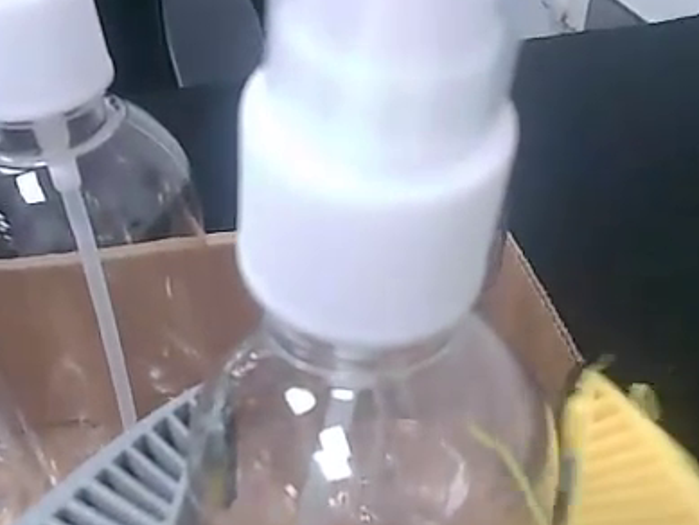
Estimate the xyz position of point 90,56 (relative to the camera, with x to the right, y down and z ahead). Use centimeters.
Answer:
(-3.9, -3.1, 12.2)

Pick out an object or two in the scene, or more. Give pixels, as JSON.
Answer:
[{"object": "box", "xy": [9, 329]}]

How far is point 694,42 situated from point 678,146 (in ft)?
0.366

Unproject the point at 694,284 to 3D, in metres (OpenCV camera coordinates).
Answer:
(0.111, 0.007, 0.267)

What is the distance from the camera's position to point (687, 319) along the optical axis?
0.254 m

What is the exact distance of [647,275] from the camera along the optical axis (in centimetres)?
27.1

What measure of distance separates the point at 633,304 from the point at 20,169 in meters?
0.196

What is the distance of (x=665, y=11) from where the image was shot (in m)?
1.305

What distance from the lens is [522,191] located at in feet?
1.032

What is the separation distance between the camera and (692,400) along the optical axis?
22.8 centimetres

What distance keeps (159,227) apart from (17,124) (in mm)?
30

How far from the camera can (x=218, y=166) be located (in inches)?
13.67

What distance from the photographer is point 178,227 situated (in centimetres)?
14.6

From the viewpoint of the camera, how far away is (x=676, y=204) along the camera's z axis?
11.99 inches

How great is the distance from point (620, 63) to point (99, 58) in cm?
33.3

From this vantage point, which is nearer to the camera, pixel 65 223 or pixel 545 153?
pixel 65 223

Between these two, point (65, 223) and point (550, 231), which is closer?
point (65, 223)
